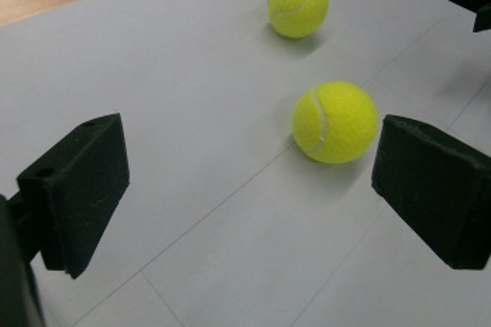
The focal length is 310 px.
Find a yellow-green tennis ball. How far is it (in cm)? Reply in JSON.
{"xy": [298, 6], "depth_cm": 31.2}
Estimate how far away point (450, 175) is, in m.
0.072
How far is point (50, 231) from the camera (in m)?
0.068
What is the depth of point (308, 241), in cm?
22.7
